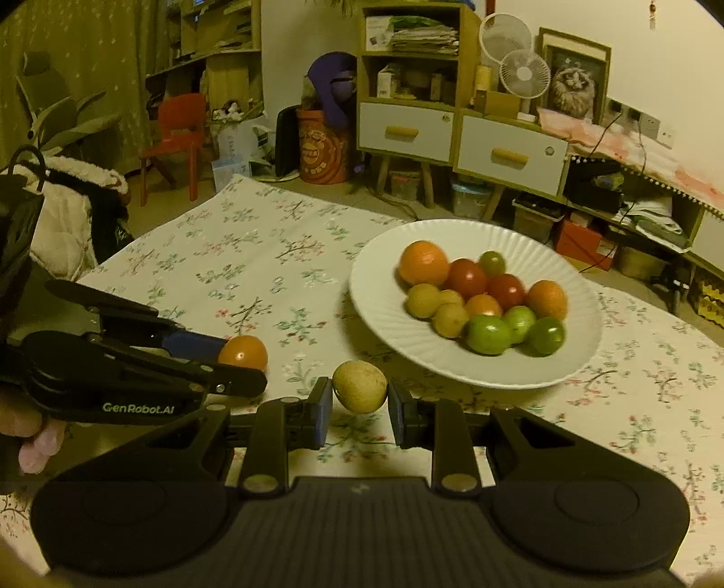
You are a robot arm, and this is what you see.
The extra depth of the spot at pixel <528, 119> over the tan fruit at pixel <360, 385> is 760 mm.
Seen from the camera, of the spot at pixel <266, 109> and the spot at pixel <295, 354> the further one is the spot at pixel <266, 109>.
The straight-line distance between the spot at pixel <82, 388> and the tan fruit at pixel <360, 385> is 113 mm.
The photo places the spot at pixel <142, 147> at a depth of 1689 mm.
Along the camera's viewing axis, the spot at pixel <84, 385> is 91 mm out.
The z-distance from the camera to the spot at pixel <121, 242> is 499 mm.
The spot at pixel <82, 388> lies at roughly 90 mm from the camera.
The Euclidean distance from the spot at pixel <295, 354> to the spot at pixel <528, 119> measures 1117 mm.
